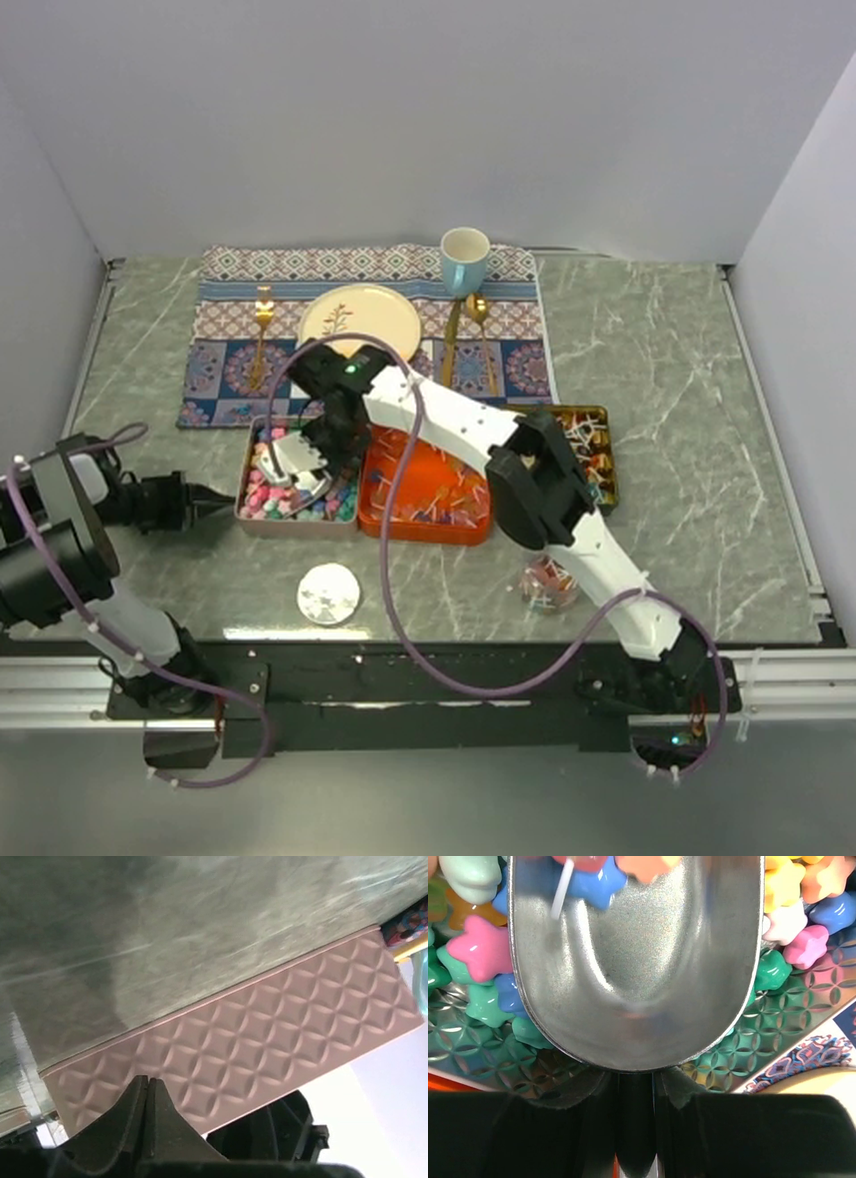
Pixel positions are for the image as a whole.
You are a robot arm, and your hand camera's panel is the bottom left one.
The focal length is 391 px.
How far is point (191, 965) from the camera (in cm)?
10.4
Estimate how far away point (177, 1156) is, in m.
0.077
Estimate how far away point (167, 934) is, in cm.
7.2
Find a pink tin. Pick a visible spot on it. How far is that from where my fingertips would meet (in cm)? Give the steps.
Where the fingertips would meet: pixel (150, 1086), depth ~ 14.9 cm
Pink tin: pixel (248, 1048), depth ~ 16.2 cm
Ahead = object depth - fingertip depth = 16.2 - 14.9 = 1.3 cm
Right of the fingertips ~ 4.0 cm
Down from the fingertips ~ -1.4 cm
Distance = sqrt(ahead**2 + right**2 + down**2) = sqrt(1.3**2 + 4.0**2 + (-1.4)**2) = 4.4 cm
